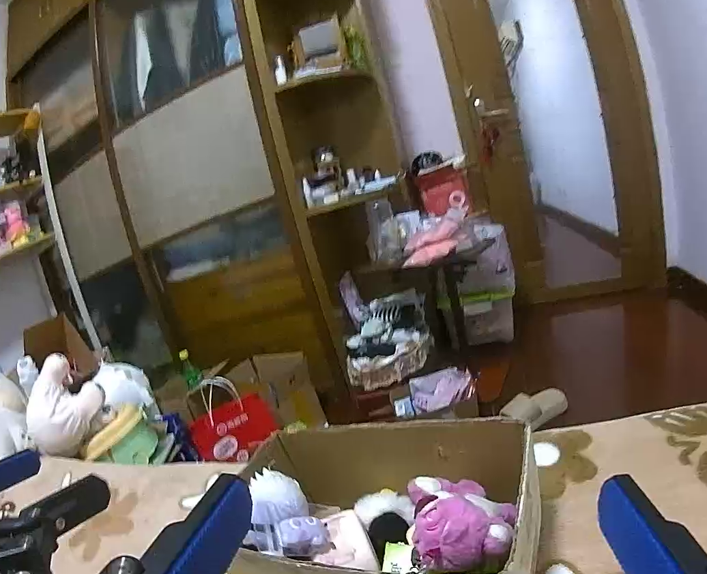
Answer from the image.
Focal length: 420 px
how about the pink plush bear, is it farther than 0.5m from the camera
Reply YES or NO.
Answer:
NO
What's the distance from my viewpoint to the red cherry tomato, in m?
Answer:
I can't answer that: there isn't a red cherry tomato in the photo.
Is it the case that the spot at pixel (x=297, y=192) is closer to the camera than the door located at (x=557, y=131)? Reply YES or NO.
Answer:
YES
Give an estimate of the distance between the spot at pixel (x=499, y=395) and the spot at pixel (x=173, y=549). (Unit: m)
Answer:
About 1.30m
